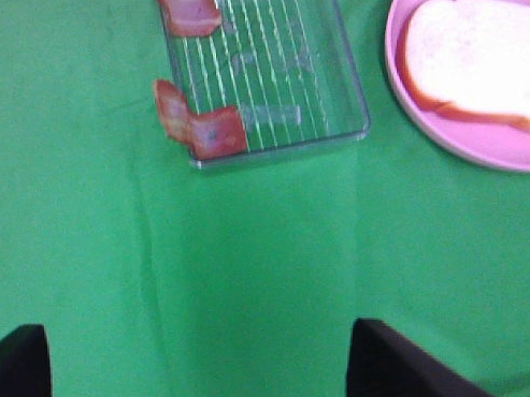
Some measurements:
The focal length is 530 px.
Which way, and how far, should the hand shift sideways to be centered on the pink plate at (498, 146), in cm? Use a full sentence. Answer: Measured left/right from the fingertips, the pink plate at (498, 146) sits 23.7 cm right.
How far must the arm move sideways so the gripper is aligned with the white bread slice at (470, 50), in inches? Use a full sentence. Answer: For the fingers to line up with the white bread slice at (470, 50), the hand should shift 8.5 in right.
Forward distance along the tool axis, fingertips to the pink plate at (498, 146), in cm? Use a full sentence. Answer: To be level with the pink plate at (498, 146), the gripper must still advance 30.3 cm.
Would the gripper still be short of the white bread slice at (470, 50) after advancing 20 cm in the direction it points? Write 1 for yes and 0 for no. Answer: 1
